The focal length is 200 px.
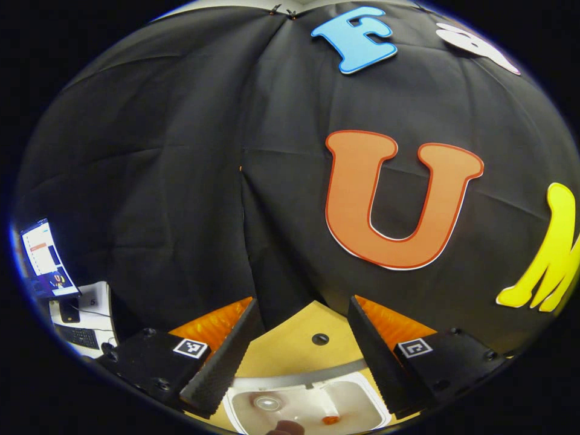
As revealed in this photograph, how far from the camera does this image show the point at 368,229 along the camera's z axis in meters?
0.341

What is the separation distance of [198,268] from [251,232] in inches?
9.10

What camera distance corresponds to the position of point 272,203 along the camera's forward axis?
1.638ft

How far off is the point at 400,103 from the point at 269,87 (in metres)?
0.376

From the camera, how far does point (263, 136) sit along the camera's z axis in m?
0.481

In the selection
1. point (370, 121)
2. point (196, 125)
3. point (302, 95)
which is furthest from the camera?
point (196, 125)

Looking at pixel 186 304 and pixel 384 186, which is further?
pixel 186 304

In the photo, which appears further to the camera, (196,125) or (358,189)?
(196,125)

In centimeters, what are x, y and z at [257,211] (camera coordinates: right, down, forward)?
(-9.7, -1.9, 56.2)

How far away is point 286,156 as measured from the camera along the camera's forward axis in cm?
44.3

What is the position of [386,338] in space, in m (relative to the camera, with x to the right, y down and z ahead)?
(0.052, 0.077, 0.077)

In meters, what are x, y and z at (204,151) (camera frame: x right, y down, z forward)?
(-0.245, -0.212, 0.482)

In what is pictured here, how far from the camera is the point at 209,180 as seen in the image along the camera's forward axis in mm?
519

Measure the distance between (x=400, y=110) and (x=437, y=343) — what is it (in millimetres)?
369

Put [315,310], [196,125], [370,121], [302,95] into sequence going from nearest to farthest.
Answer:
1. [370,121]
2. [302,95]
3. [196,125]
4. [315,310]

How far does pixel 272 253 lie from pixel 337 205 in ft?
0.952

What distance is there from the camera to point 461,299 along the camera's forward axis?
22.5 cm

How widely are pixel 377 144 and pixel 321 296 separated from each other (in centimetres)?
47.1

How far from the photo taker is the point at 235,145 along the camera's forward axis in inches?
20.77

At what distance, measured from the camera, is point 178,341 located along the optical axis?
0.216ft

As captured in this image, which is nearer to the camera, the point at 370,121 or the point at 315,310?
the point at 370,121

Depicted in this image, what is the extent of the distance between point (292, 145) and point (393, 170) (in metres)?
0.239

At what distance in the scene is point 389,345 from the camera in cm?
7.0
